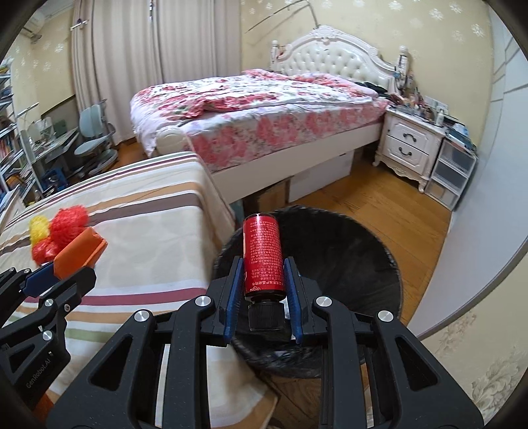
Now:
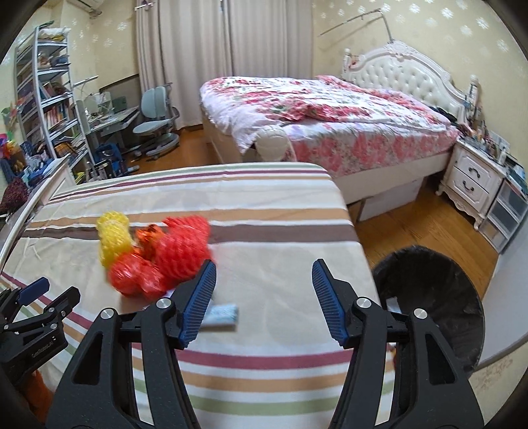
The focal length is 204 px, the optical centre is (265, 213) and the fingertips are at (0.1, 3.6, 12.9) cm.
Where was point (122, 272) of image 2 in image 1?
[37, 250]
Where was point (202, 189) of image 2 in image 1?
[98, 190]
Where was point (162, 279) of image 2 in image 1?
[56, 249]
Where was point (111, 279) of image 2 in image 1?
[32, 255]
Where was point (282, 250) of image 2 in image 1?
[131, 221]
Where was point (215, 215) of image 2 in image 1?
[100, 206]
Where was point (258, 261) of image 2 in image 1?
[115, 231]
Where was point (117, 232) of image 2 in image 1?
[39, 228]
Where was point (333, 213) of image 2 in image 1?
[182, 187]
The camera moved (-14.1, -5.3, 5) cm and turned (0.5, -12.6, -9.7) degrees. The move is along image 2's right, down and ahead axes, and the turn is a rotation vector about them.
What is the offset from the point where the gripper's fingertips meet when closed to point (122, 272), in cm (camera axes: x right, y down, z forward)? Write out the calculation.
In image 1: (37, 250)
Lens distortion: too large to triangulate
Estimated depth ≈ 14.4 cm
Right of the camera ≈ -12.7 cm
Down from the camera ≈ 5.3 cm
From the fingertips = (right, down, depth) − fingertips = (-12.7, 5.3, 14.4) − (0.1, 3.6, 12.9) = (-12.8, 1.7, 1.5) cm
Would closing now pinch that exact spot? no
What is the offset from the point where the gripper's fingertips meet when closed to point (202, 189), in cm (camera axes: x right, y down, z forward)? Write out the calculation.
In image 1: (98, 190)
Lens distortion: too large to triangulate
Estimated depth ≈ 31.0 cm
Right of the camera ≈ -9.9 cm
Down from the camera ≈ -3.7 cm
From the fingertips = (right, down, depth) − fingertips = (-9.9, -3.7, 31.0) − (0.1, 3.6, 12.9) = (-10.0, -7.3, 18.1) cm
Would closing now pinch that exact spot? no
